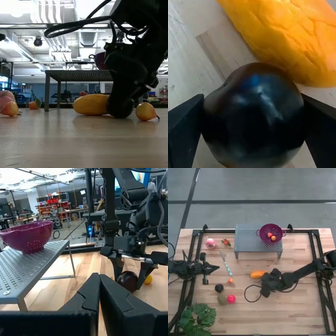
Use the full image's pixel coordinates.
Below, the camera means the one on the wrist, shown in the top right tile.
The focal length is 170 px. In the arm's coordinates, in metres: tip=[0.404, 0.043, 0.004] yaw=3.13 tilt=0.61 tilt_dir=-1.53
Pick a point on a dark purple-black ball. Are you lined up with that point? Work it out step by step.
Dark purple-black ball: pixel (253, 117)
Going straight down, the gripper lands at: (254, 103)
Gap right in the picture ≈ -0.003 m
Gap up in the picture ≈ -0.009 m
Picture right, in the arm's axes = (cos(yaw), sin(yaw)) = (cos(3.13), sin(3.13)) = (-1.000, 0.012)
Picture up, in the arm's axes = (-sin(yaw), cos(yaw)) = (-0.012, -1.000)
Move = gap right × picture right + gap up × picture up = -0.003 × (-1.000, 0.012) + (-0.009) × (-0.012, -1.000) = (0.003, 0.009) m
Target = tip + move = (0.404, 0.043) + (0.003, 0.009) = (0.407, 0.052) m
Distance to move = √(0.003² + 0.009²) = 0.009 m
Lined up (within 0.02 m)? 0.009 < 0.02, so yes
